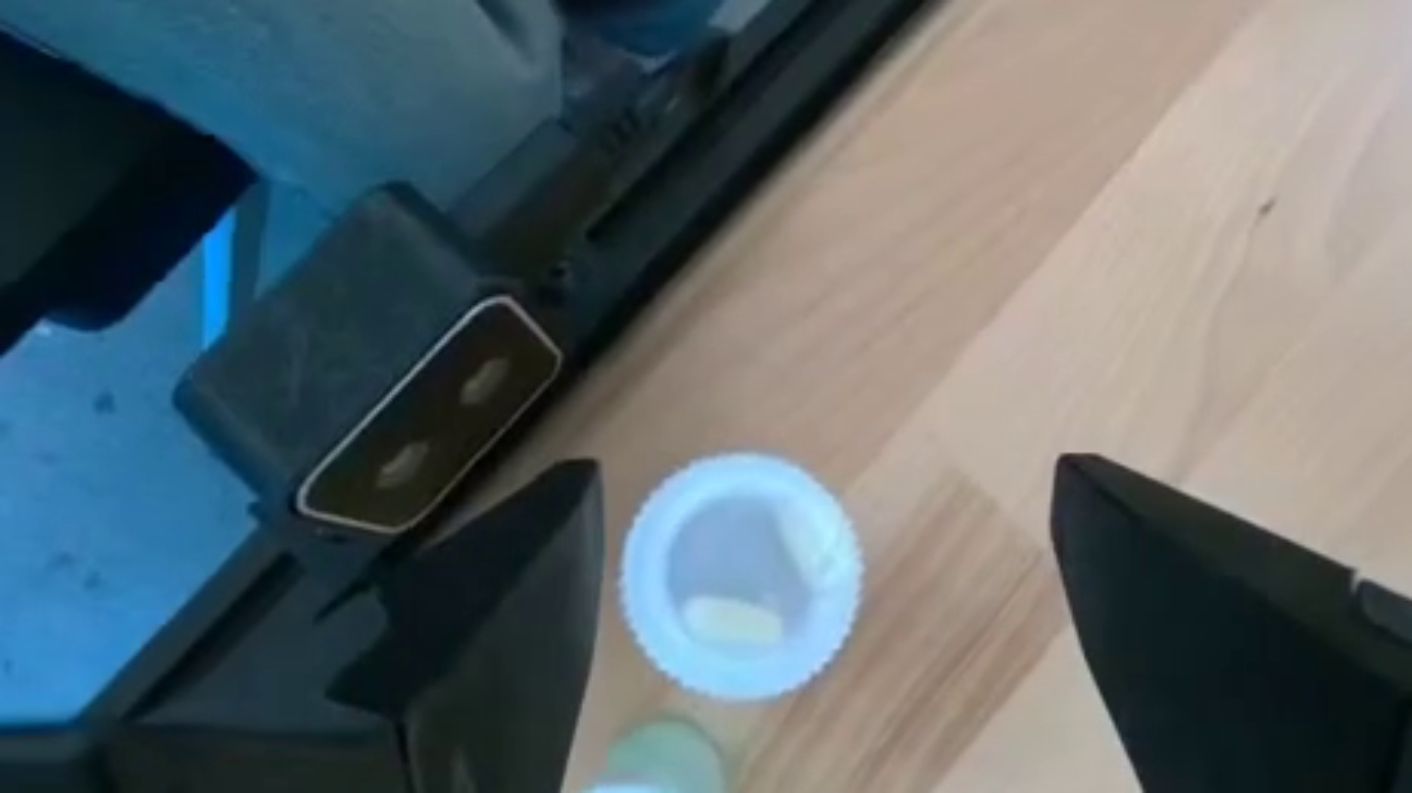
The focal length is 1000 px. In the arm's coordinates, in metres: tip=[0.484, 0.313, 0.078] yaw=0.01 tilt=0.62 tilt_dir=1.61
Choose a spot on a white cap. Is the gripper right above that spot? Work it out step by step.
White cap: at (742, 555)
Going straight down, the gripper lands at: (835, 523)
Error right in the image ≈ -0.012 m
Error up in the image ≈ -0.004 m
Image right, in the arm's axes = (cos(yaw), sin(yaw)) = (cos(0.01), sin(0.01)) = (1.000, 0.010)
Image up, in the arm's axes = (-sin(yaw), cos(yaw)) = (-0.010, 1.000)
Move = error right × image right + error up × image up = -0.012 × (1.000, 0.010) + (-0.004) × (-0.010, 1.000) = (-0.012, -0.004) m
Goal = tip + move = (0.484, 0.313) + (-0.012, -0.004) = (0.472, 0.309) m
Distance to move = √((-0.012)² + (-0.004)²) = 0.013 m
Lined up (within 0.02 m)? 0.013 < 0.02, so yes
